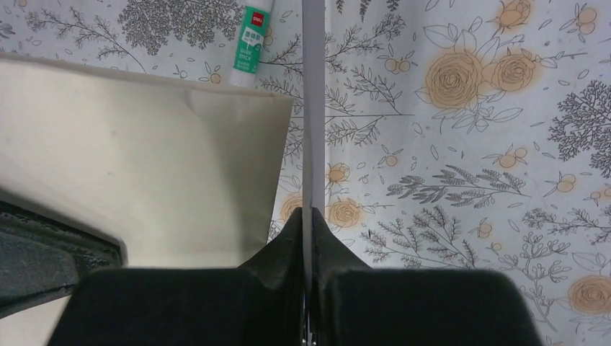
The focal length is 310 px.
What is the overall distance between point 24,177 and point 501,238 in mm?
307

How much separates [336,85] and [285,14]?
2.70 inches

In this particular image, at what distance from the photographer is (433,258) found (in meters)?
0.283

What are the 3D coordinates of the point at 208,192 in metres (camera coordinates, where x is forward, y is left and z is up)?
(0.107, 0.034, -0.006)

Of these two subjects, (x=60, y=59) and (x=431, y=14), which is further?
(x=60, y=59)

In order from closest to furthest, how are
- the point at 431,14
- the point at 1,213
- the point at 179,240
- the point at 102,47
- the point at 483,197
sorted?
the point at 1,213 < the point at 179,240 < the point at 431,14 < the point at 483,197 < the point at 102,47

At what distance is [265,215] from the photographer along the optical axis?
12.4 centimetres

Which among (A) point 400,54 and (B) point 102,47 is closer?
(A) point 400,54

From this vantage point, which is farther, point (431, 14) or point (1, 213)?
point (431, 14)

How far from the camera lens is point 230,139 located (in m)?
0.100

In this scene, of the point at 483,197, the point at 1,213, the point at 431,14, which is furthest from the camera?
the point at 483,197

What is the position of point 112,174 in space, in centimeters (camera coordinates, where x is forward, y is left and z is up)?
(9.2, 5.8, 0.1)

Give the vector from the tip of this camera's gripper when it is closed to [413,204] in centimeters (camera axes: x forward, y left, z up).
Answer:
(12.2, -9.3, -0.6)

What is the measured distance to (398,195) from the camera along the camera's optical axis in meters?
0.272

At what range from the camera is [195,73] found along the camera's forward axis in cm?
27.8

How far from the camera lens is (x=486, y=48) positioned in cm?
22.5

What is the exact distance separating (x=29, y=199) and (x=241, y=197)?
0.061m

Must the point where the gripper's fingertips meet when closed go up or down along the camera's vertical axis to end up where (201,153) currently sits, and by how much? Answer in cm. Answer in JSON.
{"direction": "up", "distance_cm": 2.6}

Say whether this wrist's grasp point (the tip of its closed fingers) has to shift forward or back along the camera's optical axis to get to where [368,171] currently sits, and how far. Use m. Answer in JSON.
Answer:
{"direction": "forward", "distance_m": 0.122}

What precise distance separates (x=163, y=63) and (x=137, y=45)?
0.095 ft

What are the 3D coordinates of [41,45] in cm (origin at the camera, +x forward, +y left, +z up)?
(30.3, 26.2, 12.9)

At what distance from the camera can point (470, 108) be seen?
9.42 inches

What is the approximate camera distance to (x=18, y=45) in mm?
309

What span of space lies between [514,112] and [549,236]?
11.0 cm

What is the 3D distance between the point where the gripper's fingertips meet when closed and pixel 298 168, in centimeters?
13.8

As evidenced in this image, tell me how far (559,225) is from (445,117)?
13.0cm

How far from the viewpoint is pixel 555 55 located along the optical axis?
0.217 m
